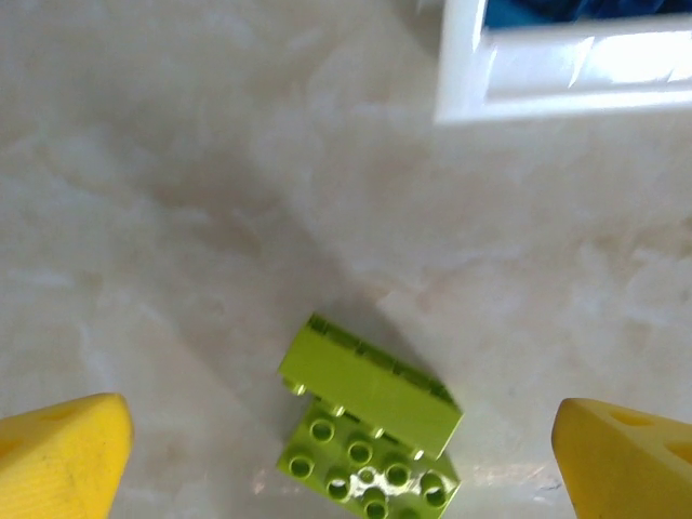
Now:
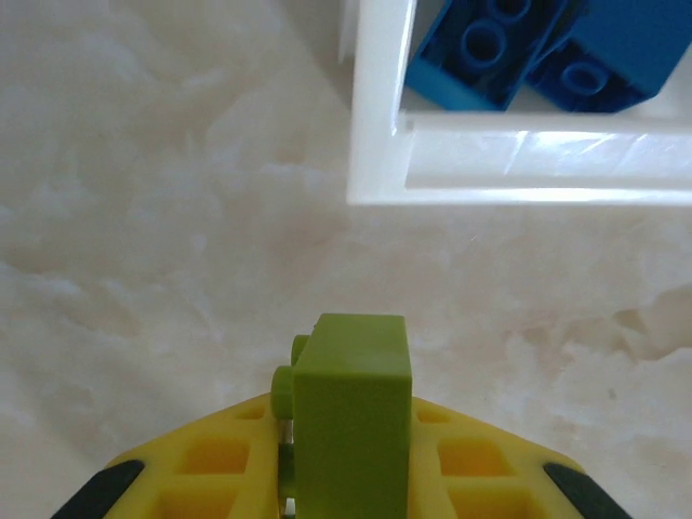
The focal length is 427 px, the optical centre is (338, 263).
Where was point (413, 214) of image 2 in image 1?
[488, 139]
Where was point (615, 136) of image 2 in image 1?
[676, 35]
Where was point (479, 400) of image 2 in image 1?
[555, 303]
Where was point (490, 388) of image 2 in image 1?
[565, 292]
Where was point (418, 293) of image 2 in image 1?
[496, 209]
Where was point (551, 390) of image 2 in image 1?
[624, 293]
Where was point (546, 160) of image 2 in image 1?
[610, 66]
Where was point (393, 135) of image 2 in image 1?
[477, 51]
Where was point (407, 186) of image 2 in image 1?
[486, 101]
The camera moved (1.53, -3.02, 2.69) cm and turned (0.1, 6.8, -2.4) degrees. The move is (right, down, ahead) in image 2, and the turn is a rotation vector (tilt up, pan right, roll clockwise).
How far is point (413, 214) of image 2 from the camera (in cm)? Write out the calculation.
In image 1: (488, 139)
Lens distortion: small
With the camera's turn undone = (488, 139) rotated by (-0.1, -6.8, 2.4) degrees = (438, 149)
Parallax in y = 149 − 214 = -65 px
Pixels from centre = 149 − 263 = -114 px
Depth = (focal length × move down − pixels from centre × move ahead) ÷ parallax = (427 × (-3.02) − (-114) × 2.69) ÷ (-65) = (-1289.54 − (-306.66)) ÷ (-65) = -982.88 ÷ (-65) = 15.1 cm
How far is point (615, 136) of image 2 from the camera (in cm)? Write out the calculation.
In image 1: (676, 35)
Lens distortion: small
With the camera's turn undone = (676, 35) rotated by (-0.1, -6.8, 2.4) degrees = (608, 67)
Parallax in y = 67 − 136 = -69 px
Pixels from centre = 67 − 263 = -196 px
Depth = (focal length × move down − pixels from centre × move ahead) ÷ parallax = (427 × (-3.02) − (-196) × 2.69) ÷ (-69) = (-1289.54 − (-527.24)) ÷ (-69) = -762.3 ÷ (-69) = 11.0 cm
